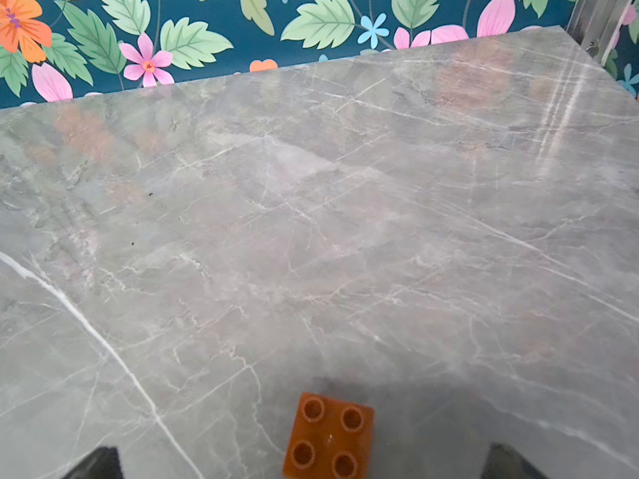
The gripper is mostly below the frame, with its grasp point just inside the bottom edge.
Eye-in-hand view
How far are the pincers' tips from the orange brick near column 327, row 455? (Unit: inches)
~2.3 inches
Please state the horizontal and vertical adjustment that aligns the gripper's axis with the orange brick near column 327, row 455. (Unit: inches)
right: 0.5 inches; down: 1.7 inches
